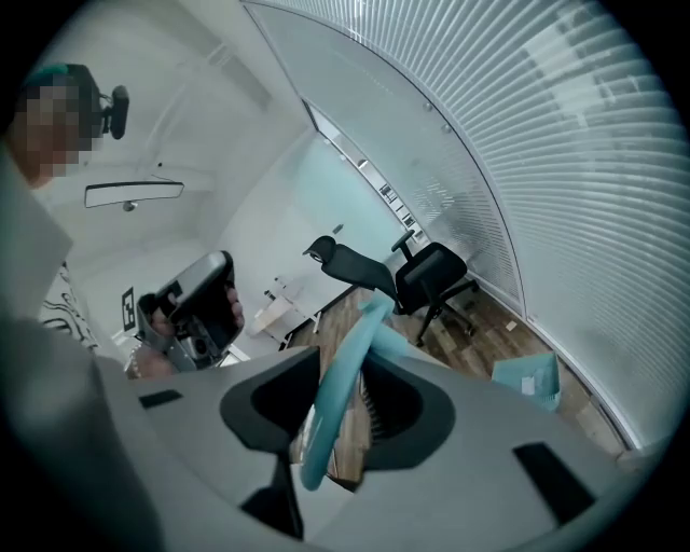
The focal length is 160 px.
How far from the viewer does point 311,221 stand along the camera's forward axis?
260.0 cm

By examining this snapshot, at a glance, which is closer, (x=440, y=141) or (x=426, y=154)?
(x=440, y=141)

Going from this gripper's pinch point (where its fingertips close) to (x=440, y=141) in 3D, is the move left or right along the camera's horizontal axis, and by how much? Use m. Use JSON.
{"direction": "right", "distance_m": 0.393}

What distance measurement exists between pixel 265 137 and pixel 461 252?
129.04 inches

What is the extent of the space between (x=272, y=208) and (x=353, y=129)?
1.977 m

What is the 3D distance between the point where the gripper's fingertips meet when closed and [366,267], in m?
1.073

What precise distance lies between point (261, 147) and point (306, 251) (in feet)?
8.460

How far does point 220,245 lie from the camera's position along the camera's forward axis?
2.880m

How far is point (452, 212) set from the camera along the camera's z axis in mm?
860

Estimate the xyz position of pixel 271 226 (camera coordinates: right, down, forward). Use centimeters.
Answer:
(-129.6, -77.4, 268.2)

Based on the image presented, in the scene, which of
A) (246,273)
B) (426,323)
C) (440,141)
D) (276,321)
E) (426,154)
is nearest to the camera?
(440,141)

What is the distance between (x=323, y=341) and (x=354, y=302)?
30.93 inches

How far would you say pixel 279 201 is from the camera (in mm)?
2518

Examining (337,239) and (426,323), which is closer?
(426,323)

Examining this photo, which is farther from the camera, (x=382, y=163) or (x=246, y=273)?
(x=246, y=273)

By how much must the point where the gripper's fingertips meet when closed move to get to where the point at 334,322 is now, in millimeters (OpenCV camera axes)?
(-158, 792, 2472)

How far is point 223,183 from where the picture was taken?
246.2cm

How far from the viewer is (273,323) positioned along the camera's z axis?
3304 millimetres

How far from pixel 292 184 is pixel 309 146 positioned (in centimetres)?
68.7

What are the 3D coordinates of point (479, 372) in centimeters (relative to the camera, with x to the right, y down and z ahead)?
(77.5, 58.7, 69.5)

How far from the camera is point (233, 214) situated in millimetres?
2651

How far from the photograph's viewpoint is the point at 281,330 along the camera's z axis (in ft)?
11.221

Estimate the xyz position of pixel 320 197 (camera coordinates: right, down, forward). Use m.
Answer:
(-0.384, -1.164, 2.459)

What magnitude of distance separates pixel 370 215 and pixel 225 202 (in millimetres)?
2708

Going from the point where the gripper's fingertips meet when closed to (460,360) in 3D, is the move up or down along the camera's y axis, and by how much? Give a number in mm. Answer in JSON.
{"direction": "down", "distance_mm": 521}

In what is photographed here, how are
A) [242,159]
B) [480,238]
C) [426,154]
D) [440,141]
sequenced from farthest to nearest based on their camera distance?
[242,159] → [480,238] → [426,154] → [440,141]

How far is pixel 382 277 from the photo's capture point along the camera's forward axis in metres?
1.137
